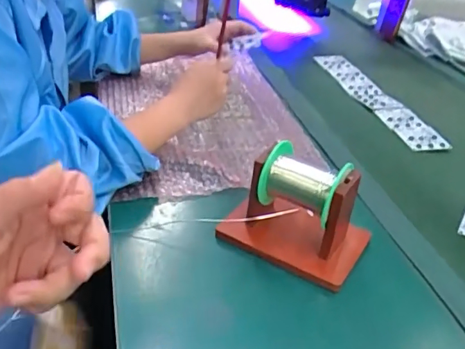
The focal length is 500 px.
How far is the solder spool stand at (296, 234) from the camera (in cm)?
49.2
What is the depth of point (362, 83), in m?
0.97
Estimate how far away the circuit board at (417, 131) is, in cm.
81.6
